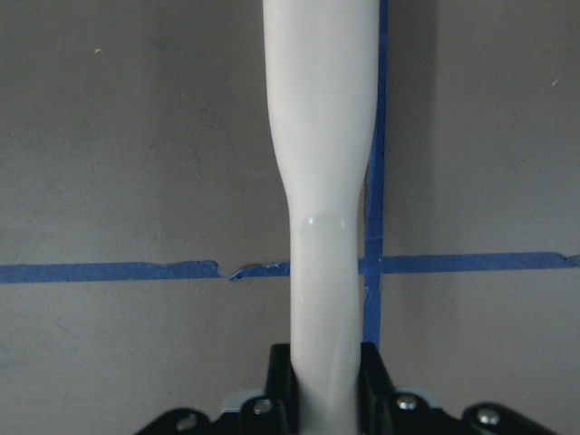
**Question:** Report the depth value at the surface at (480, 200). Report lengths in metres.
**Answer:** 0.225 m

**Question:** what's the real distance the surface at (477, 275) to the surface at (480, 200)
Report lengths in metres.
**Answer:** 0.042 m

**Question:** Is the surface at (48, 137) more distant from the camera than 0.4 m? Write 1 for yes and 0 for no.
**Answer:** 0

